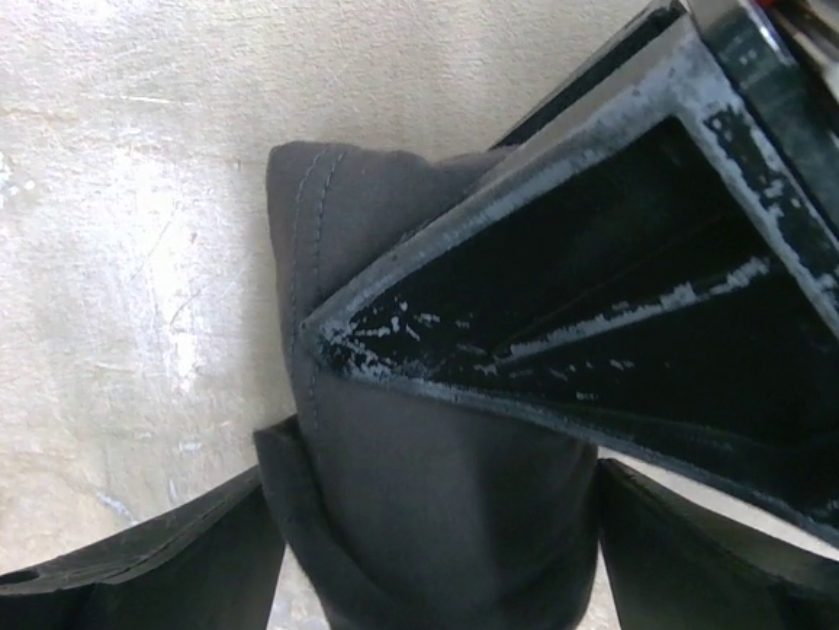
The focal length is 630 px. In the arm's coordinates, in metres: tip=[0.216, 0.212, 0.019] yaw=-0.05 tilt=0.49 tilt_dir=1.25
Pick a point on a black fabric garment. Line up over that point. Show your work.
Black fabric garment: pixel (428, 495)
Spot straight below the gripper: (441, 469)
Offset right in the image ≈ -0.007 m
Offset up in the image ≈ 0.011 m, ignoring height (the point only appears below the landing spot because of the viewpoint)
Image right, in the arm's axes = (cos(yaw), sin(yaw)) = (cos(-0.05), sin(-0.05)) = (0.999, -0.050)
Image up, in the arm's axes = (-sin(yaw), cos(yaw)) = (0.050, 0.999)
Move = offset right · image right + offset up · image up = -0.007 · (0.999, -0.050) + 0.011 · (0.050, 0.999) = (-0.006, 0.011) m
Target = tip + move = (0.216, 0.212) + (-0.006, 0.011) = (0.210, 0.223) m
Length of the move = √((-0.006)² + 0.011²) = 0.013 m
Already lined up (within 0.02 m)? 0.013 < 0.02, so yes
